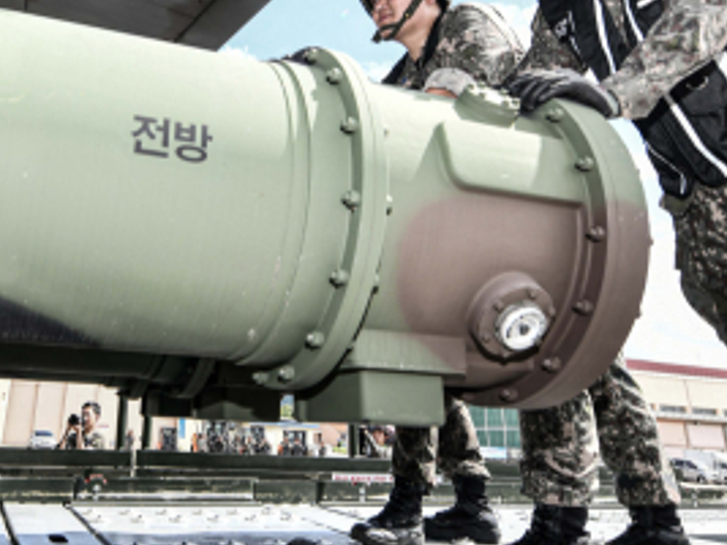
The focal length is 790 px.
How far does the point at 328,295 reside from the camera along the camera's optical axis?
1472 millimetres

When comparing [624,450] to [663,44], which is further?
[624,450]

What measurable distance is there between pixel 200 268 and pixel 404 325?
44cm

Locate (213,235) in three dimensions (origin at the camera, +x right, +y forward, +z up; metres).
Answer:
(-0.26, 1.34, 0.06)

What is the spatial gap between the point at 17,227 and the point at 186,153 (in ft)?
1.02

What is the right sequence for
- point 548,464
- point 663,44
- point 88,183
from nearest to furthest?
point 88,183 < point 663,44 < point 548,464

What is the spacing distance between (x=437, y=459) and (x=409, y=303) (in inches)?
80.8

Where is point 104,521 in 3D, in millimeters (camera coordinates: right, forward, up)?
(-989, 2981, -936)

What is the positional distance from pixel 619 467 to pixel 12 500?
2595mm

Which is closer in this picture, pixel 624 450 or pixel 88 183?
pixel 88 183

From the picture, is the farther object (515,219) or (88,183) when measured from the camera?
(515,219)

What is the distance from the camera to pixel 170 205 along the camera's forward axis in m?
1.29

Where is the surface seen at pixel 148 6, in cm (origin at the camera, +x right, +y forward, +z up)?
(-111, 383, 138)

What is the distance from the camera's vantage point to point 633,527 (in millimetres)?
2872

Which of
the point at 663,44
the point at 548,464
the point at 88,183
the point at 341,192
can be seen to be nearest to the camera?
the point at 88,183

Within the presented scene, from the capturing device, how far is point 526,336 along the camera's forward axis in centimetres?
162

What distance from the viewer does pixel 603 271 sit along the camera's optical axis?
5.54ft

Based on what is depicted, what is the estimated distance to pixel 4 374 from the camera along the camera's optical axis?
204 cm

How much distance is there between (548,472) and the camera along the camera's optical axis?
2447 millimetres

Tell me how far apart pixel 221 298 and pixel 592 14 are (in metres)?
1.48

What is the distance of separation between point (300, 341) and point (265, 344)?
70 millimetres

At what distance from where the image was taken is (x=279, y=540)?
295cm

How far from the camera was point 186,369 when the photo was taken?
1.89 m
